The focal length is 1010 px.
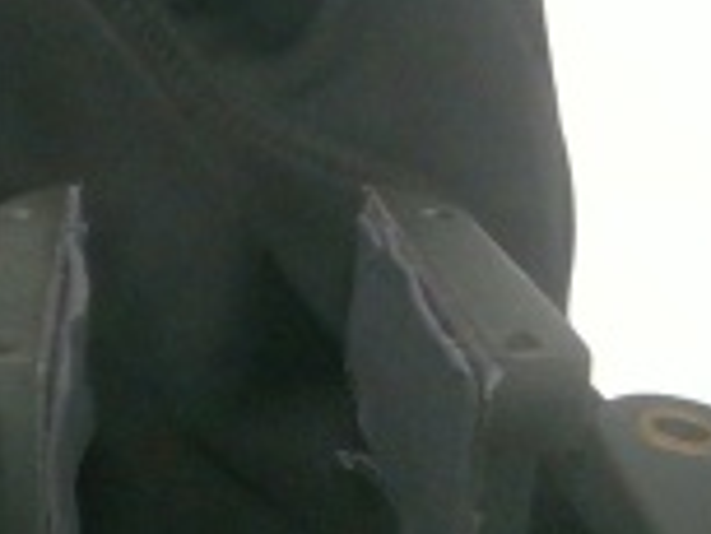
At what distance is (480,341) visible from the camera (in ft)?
0.260

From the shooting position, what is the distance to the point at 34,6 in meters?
0.124

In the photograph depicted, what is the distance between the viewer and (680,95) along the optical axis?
180mm

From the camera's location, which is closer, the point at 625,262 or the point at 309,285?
the point at 309,285

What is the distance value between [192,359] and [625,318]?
0.220 feet

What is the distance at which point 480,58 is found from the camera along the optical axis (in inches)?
5.75

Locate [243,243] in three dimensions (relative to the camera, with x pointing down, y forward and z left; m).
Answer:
(-0.003, 0.122, 0.014)

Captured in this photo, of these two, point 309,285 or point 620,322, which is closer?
point 309,285

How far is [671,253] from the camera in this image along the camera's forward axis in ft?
0.550

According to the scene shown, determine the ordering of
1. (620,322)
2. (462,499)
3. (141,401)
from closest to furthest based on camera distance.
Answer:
(462,499), (141,401), (620,322)

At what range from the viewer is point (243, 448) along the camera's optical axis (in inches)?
4.49

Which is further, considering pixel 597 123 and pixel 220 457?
pixel 597 123

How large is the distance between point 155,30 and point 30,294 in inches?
2.39

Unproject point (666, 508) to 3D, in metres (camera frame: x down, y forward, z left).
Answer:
(0.015, 0.068, -0.018)

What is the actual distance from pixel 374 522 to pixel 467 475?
3.6 centimetres

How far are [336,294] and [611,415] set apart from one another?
50mm

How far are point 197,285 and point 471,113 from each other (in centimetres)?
4.7

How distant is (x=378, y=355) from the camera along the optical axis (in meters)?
0.099

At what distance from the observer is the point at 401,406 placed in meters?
0.093

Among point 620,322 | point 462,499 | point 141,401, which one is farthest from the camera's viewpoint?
point 620,322

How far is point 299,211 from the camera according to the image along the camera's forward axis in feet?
0.408

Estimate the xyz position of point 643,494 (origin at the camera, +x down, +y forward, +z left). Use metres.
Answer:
(0.014, 0.069, -0.017)
